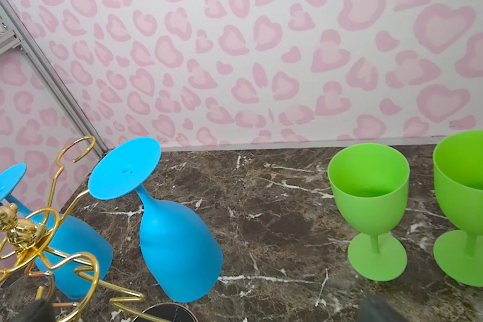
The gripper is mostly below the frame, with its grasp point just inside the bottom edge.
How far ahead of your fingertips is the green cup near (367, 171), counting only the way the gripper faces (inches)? 10.9 inches
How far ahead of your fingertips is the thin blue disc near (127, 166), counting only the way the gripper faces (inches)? 7.7 inches
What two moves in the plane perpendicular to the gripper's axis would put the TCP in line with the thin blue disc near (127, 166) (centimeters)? 7.1 centimeters left / 7.3 centimeters down
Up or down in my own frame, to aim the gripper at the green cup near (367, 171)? down
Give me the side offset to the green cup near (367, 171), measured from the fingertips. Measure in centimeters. 21.3 centimeters right
